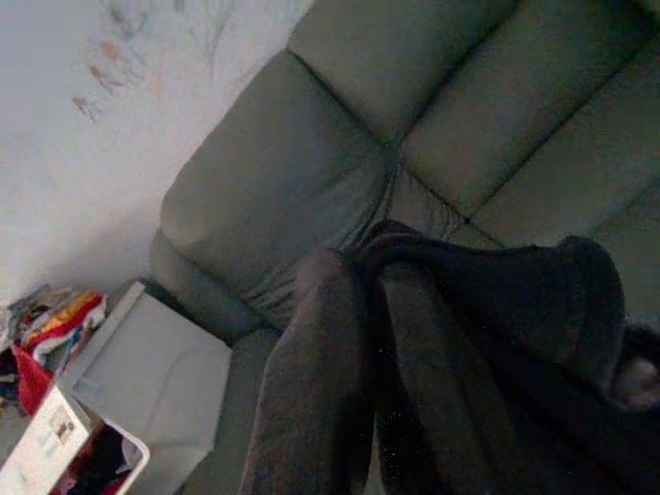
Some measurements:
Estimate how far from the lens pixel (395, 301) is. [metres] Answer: The depth is 0.077 metres.
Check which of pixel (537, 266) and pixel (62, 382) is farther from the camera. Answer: Pixel (62, 382) is deeper.
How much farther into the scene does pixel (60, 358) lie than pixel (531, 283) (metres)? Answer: Approximately 0.971 metres.
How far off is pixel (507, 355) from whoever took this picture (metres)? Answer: Roughly 0.103 metres.
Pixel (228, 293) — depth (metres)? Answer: It's roughly 0.996 metres from the lens.
